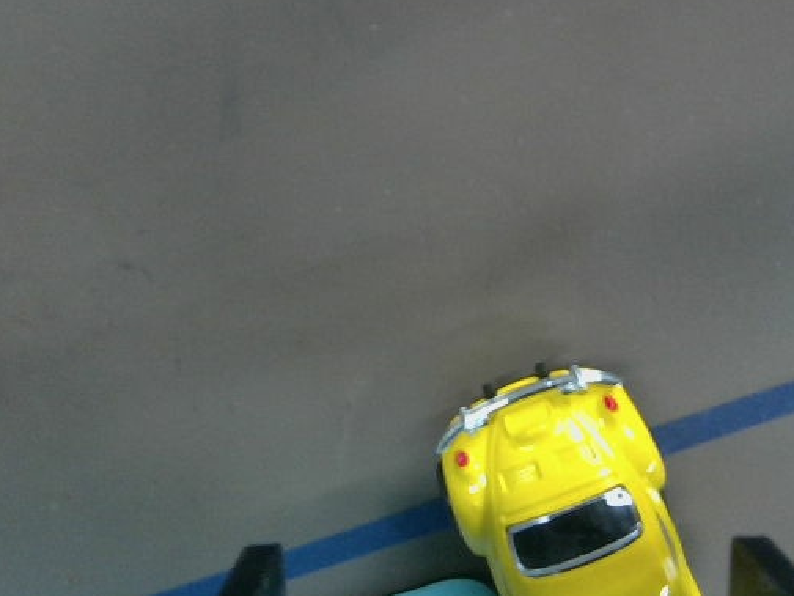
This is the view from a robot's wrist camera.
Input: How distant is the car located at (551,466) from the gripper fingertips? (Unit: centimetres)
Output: around 2.8 cm
